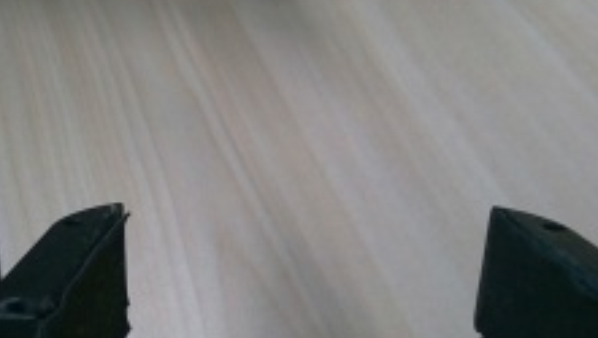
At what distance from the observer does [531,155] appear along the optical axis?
17.5 cm

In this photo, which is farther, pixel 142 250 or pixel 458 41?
pixel 458 41

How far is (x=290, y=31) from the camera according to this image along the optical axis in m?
0.215

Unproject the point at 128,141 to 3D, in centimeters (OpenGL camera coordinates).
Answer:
(-5.9, 0.9, -20.0)

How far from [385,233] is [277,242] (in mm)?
31

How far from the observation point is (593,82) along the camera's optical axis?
18.5 cm

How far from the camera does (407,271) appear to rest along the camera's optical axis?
16.1cm

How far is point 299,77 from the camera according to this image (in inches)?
8.01

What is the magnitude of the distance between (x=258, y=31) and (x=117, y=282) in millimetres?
145

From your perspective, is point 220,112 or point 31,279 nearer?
point 31,279

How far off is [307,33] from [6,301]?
0.165m

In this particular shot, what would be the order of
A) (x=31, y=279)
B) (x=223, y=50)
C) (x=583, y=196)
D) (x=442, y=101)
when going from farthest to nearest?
(x=223, y=50), (x=442, y=101), (x=583, y=196), (x=31, y=279)

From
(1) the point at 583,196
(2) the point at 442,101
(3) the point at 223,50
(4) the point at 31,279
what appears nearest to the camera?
(4) the point at 31,279

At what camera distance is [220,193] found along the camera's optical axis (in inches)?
7.22

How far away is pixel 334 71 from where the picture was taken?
0.202m

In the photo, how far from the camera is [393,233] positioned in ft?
0.550

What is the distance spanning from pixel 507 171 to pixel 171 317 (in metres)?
0.104

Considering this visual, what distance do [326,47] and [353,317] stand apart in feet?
0.319

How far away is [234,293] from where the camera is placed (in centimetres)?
16.5

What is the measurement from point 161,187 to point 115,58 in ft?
0.214

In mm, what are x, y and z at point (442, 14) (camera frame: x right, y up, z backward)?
(48, 52, -208)

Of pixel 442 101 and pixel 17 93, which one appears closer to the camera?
pixel 442 101

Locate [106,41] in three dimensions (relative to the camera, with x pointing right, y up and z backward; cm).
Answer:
(-7.6, 5.0, -22.8)
